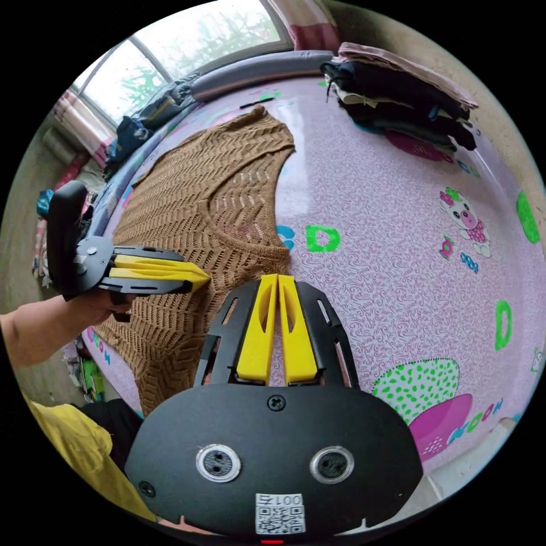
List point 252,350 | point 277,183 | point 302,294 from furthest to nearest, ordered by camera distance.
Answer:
point 277,183 > point 302,294 > point 252,350

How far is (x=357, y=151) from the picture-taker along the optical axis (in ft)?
0.650

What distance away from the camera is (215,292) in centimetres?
18.6

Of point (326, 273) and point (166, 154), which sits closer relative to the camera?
point (326, 273)

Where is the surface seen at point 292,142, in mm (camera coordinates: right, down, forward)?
(35, -254, 233)

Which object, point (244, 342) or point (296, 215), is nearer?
point (244, 342)

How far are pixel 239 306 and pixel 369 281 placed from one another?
13.4cm

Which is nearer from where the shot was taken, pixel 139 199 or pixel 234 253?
pixel 234 253

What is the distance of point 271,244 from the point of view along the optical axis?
18.3 centimetres

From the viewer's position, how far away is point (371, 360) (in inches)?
5.05

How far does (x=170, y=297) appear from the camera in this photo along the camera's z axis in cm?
20.2

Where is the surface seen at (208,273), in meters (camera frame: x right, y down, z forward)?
(-0.083, -0.007, 0.194)

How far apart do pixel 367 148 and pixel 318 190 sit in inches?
5.72

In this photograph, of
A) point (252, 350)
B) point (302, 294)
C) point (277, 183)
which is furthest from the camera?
point (277, 183)

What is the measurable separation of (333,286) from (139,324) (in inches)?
12.10

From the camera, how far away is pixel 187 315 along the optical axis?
0.188m

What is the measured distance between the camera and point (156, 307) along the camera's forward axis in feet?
0.680

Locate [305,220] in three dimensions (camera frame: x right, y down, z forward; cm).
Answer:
(3.9, -7.2, 18.8)

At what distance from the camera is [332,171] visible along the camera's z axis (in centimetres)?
19.9

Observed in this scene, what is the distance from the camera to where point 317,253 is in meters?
0.173

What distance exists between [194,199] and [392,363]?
0.363m

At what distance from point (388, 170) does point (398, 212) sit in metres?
0.084

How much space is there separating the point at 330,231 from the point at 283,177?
0.118 meters
